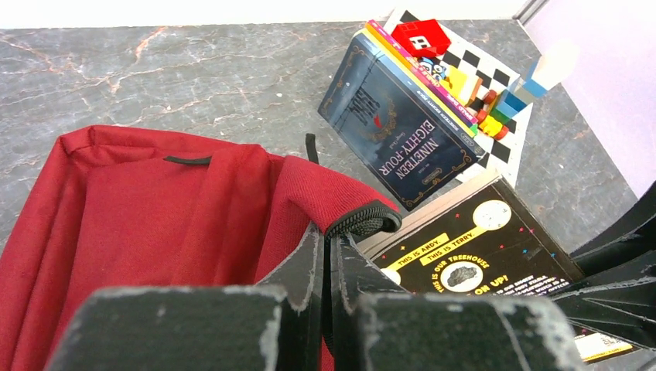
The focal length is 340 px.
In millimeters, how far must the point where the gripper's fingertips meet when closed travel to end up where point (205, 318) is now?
118

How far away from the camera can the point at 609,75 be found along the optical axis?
2.238ft

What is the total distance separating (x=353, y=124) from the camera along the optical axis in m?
0.486

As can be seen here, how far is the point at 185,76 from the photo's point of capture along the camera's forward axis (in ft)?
1.578

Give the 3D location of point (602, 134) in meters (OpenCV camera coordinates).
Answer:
(0.571, -0.110, 0.703)

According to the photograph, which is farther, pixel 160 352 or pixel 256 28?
pixel 256 28

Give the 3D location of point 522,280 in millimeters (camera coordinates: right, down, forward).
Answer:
(137, 68, 240)

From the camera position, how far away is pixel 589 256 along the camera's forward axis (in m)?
0.241

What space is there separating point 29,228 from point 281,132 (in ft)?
0.981

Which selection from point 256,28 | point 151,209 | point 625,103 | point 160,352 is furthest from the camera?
point 625,103

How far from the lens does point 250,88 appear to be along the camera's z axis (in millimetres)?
504

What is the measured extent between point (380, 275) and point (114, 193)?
34.7 cm

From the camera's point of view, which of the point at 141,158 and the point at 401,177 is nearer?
the point at 141,158

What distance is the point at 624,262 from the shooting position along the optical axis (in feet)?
0.753

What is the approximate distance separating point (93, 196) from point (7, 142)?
15.2 centimetres

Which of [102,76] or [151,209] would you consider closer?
[151,209]

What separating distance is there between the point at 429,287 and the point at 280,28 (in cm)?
49.6

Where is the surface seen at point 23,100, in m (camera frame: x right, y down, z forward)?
(-0.380, -0.105, 0.406)

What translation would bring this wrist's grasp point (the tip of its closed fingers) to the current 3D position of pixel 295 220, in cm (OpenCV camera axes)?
(-1.5, -0.3, 0.6)

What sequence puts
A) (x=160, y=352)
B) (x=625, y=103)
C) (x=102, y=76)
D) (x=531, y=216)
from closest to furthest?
1. (x=160, y=352)
2. (x=531, y=216)
3. (x=102, y=76)
4. (x=625, y=103)

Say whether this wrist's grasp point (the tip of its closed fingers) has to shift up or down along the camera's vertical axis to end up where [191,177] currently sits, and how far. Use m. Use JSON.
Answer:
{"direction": "up", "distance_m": 0.028}

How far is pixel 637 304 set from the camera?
0.224m

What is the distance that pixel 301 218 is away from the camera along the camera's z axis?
0.151 meters

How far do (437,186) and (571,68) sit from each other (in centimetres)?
26.7

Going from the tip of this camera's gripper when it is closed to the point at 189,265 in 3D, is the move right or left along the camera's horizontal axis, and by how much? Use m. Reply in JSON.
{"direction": "left", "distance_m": 0.131}

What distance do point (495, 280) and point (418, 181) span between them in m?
0.226

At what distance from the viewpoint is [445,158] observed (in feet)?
1.351
